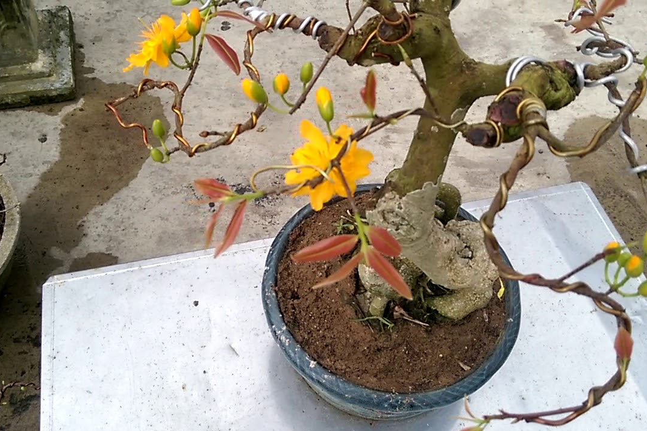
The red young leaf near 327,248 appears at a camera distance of 17.6 in.
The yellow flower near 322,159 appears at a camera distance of 17.4 in.
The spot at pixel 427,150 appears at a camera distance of 22.1 in.
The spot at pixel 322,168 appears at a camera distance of 17.2 in.
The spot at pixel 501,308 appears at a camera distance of 26.2 in.
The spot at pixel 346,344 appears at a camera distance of 25.2 in.
